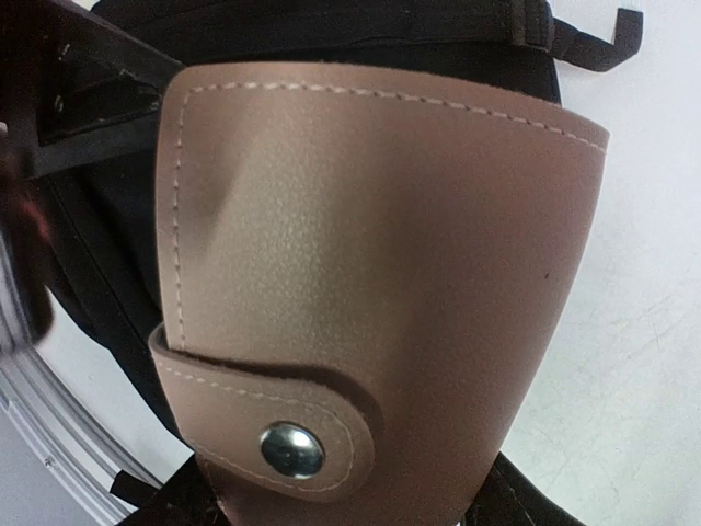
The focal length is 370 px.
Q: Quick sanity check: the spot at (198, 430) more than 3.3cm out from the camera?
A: yep
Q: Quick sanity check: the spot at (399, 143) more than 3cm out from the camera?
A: yep
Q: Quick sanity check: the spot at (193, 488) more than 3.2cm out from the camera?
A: yep
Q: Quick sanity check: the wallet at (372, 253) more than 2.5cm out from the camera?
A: yep
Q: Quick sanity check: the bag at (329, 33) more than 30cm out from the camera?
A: nope
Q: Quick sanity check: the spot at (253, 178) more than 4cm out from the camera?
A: yep
